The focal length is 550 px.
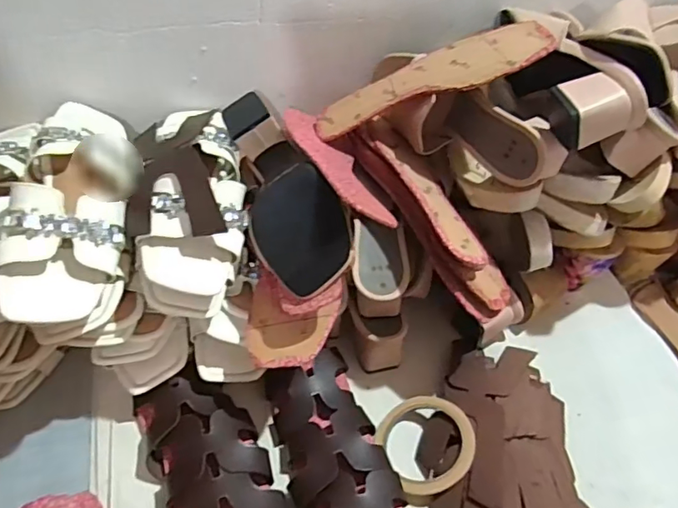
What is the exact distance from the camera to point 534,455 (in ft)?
1.746

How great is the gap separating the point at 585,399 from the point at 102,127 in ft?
1.965

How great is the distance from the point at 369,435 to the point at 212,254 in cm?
24.2

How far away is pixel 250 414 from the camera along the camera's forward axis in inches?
22.72

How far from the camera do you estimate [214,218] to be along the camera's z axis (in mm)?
477

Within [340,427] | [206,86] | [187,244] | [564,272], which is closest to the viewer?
[187,244]

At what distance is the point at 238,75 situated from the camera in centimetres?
62.1

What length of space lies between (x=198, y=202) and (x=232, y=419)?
20.8 centimetres

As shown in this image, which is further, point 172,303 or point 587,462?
point 587,462

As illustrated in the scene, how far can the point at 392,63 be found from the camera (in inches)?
24.85

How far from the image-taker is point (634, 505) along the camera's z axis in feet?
1.832

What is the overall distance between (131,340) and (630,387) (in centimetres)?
55.3

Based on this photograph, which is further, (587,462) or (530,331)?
(530,331)

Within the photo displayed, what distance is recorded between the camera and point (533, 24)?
54.5 centimetres

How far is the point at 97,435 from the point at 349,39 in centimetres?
50.4

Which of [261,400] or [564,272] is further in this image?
[564,272]

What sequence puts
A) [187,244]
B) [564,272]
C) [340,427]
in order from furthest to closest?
[564,272] → [340,427] → [187,244]

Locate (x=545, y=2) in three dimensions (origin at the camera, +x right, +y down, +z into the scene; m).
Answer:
(0.243, -0.297, 0.659)

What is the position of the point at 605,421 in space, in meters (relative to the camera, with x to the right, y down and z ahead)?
(0.291, 0.184, 0.614)

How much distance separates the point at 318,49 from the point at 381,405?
403 millimetres

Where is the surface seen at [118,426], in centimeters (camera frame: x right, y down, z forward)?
(-22.4, 17.5, 55.2)

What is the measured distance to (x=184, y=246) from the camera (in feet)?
1.596

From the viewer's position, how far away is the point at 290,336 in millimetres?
504
